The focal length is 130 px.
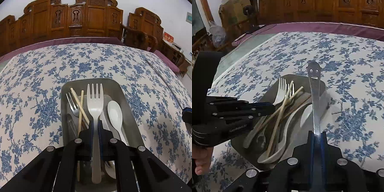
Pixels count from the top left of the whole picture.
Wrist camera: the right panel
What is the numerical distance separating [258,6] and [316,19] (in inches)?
40.06

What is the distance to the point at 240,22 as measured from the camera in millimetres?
1575

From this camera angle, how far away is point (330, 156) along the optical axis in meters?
0.081

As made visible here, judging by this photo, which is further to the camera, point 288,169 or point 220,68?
point 220,68

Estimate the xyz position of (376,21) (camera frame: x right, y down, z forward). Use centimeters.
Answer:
(70.5, -66.2, 80.4)

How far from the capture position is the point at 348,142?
212mm

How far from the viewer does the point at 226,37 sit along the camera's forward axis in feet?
5.333

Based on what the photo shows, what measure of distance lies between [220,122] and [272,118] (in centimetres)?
16.5

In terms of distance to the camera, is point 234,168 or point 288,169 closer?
point 288,169

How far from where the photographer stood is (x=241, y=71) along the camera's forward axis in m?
0.545

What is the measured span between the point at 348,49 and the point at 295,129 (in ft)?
1.181

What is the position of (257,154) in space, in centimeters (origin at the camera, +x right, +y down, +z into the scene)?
(-6.8, 11.8, 25.3)

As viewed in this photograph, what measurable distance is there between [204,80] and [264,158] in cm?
17.3

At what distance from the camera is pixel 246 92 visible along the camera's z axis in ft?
1.387

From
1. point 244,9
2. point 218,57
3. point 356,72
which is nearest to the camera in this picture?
point 218,57

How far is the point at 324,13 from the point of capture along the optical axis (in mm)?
1104

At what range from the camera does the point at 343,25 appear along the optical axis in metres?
0.940
